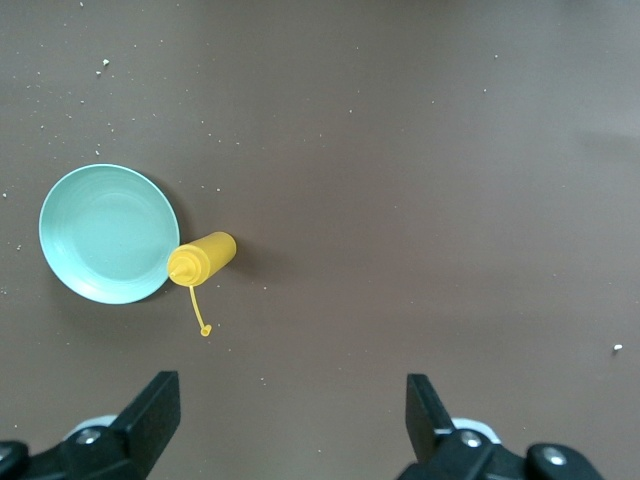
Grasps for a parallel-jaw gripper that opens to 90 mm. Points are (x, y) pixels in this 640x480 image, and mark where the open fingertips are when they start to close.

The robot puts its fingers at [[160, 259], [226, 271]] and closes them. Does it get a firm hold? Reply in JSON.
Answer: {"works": true}

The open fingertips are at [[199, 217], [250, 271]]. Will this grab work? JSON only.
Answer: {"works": false, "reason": "misses"}

